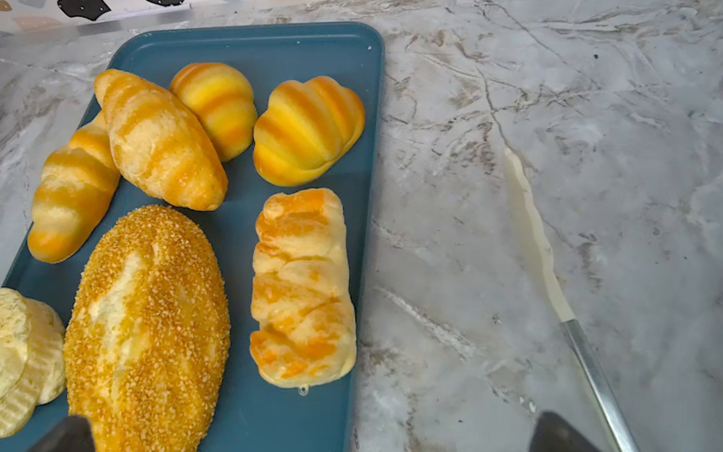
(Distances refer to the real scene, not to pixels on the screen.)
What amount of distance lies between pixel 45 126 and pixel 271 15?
243 millimetres

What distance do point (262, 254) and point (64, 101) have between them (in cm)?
30.2

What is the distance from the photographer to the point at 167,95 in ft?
1.018

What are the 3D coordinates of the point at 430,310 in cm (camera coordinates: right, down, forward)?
(4.1, 4.8, 29.5)

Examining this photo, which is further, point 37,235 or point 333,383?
point 37,235

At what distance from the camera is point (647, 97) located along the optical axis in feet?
1.130

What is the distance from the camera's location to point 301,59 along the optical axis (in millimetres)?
392

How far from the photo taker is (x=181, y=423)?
0.240 meters

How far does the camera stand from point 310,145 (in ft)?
1.008

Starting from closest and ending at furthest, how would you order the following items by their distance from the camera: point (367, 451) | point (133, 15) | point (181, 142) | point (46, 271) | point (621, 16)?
1. point (367, 451)
2. point (181, 142)
3. point (46, 271)
4. point (621, 16)
5. point (133, 15)

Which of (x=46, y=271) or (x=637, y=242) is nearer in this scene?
(x=637, y=242)

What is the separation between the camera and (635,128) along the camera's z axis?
33.5 cm

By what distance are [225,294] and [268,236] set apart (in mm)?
61

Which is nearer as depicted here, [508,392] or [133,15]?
[508,392]

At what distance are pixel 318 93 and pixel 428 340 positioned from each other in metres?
0.169

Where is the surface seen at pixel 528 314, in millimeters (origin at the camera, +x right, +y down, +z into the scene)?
(98, 48, 290)

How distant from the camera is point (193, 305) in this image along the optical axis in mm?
254

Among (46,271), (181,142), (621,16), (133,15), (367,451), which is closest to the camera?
(367,451)

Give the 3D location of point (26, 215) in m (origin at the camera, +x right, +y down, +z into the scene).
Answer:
(-0.288, -0.008, 0.356)

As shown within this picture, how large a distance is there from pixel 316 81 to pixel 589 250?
0.208 meters

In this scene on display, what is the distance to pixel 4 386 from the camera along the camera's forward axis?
24.4 cm

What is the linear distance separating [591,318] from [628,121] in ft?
0.465

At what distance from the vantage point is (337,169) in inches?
13.31
